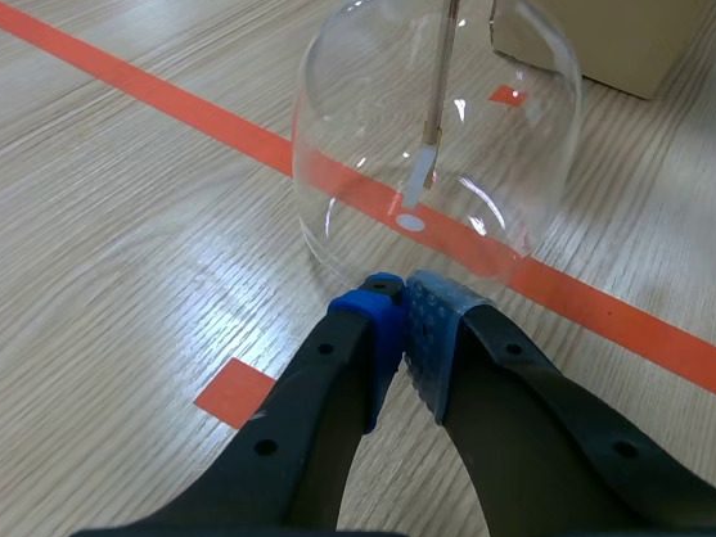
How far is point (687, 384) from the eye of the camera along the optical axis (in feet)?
0.557

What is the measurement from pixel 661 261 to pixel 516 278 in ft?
0.209

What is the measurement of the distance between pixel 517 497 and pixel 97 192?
0.207 meters

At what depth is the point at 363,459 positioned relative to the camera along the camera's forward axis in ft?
0.497

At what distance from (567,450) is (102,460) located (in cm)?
13.4

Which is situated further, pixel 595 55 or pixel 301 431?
pixel 595 55

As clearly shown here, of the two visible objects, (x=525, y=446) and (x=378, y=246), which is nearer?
(x=525, y=446)

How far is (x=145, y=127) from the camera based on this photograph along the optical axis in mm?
250

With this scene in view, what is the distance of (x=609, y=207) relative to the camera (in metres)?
0.224

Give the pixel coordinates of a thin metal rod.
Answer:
(445, 61)

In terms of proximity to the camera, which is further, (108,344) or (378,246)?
(378,246)

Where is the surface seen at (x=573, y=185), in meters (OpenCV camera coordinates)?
(0.100, -0.038, 0.232)

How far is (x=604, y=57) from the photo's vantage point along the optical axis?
276 mm

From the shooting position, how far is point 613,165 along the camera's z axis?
24.2cm

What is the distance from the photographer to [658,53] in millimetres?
260

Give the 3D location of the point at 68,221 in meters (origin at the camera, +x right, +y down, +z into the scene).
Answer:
(-0.120, -0.019, 0.210)

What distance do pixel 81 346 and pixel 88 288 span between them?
0.025 metres

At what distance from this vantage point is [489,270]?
0.194 meters
